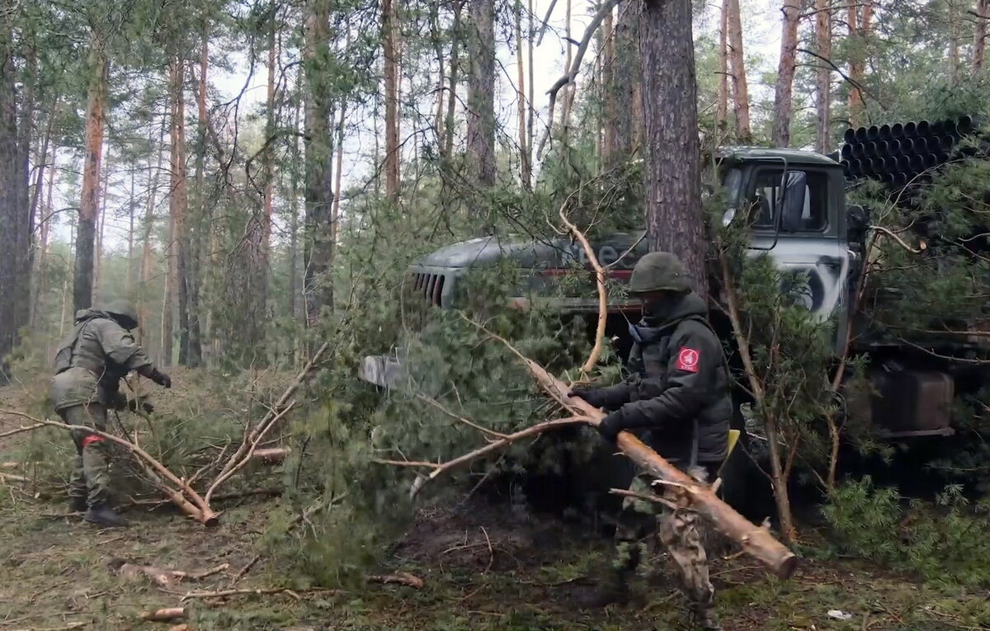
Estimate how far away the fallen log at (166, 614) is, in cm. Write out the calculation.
Opposite edges: (141, 616), (186, 613)
True size: about 21.4 cm
Size in pixels = sqrt((186 - 141)^2 + (616 - 613)^2) = 45 px
Focal length: about 830 px
Distance from the camera = focal length * true size / size in pixels = 830 * 21.4 / 45 = 394.7 cm
